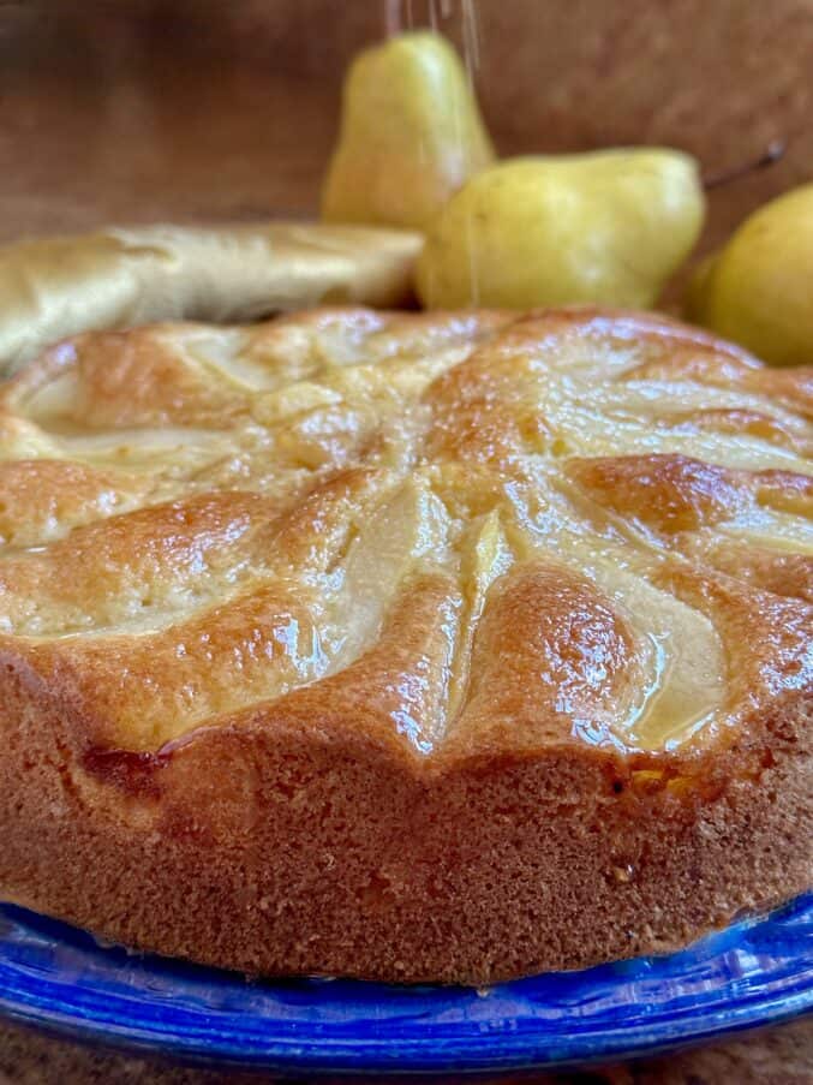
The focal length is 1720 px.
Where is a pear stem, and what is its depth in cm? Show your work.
Location: (747, 167)
Edge pixels: (704, 188), (785, 145)
Size in the image = sqrt((785 - 704)^2 + (188 - 145)^2) = 92 px
Physical size ≈ 3.0 cm
Depth = focal length * physical size / size in the image = 1720 * 3.0 / 92 = 56.1 cm
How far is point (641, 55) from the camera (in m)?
0.672
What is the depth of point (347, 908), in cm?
33.4
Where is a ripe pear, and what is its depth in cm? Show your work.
Location: (566, 232)
Edge pixels: (419, 263), (703, 201)
Size in the image = sqrt((703 - 419)^2 + (263 - 201)^2) = 291 px
Physical size ≈ 8.7 cm
Depth = focal length * physical size / size in the image = 1720 * 8.7 / 291 = 51.4 cm
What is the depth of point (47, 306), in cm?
50.1
